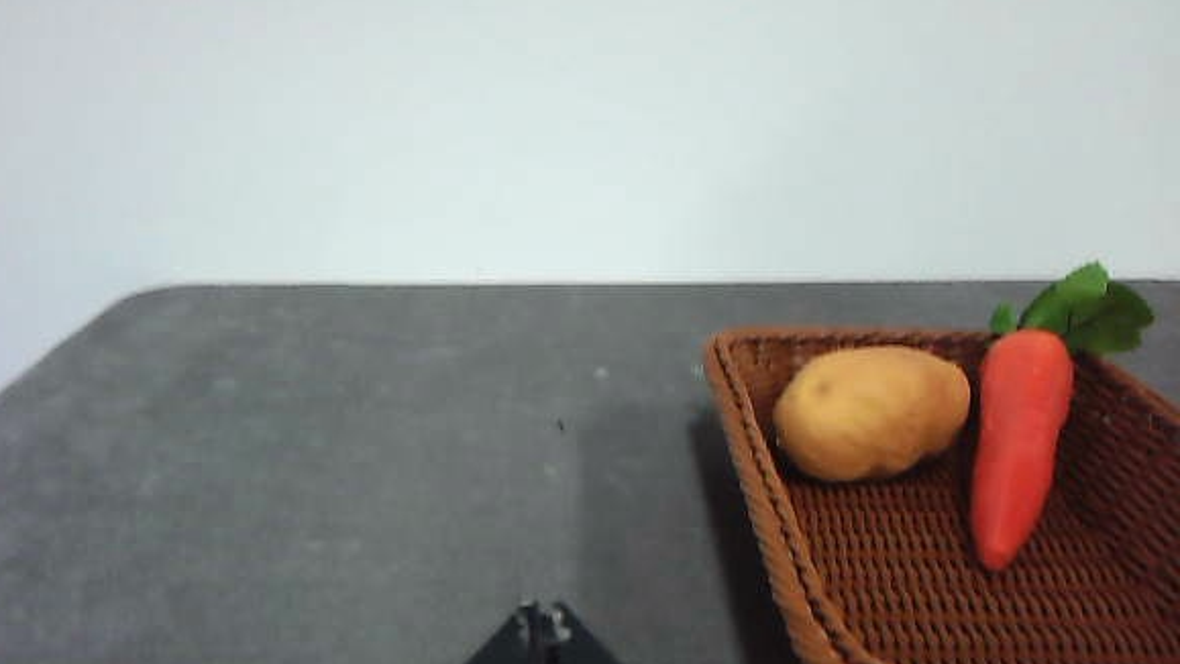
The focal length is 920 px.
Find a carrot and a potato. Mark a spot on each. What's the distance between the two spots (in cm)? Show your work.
Carrot: pixel (1087, 312), depth ≈ 44.3 cm
Potato: pixel (861, 414), depth ≈ 40.7 cm
Difference in the image plane ≈ 12.9 cm
Depth difference = 44.3 − 40.7 = 3.6 cm
Straight-line distance = √(difference in the image plane² + depth difference²) = √(12.9² + 3.6²) = 13.4 cm
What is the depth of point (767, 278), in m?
0.779
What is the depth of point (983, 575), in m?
0.370
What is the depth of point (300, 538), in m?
0.409
